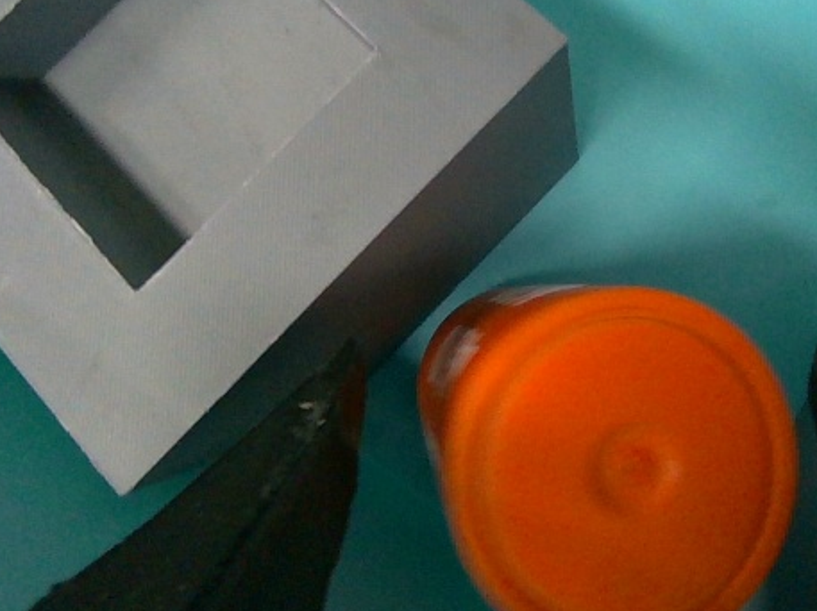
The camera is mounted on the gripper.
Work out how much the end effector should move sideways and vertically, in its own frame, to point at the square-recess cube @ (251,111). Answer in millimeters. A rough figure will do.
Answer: left by 52 and up by 23
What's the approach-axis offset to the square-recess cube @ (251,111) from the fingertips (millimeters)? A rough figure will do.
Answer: 34
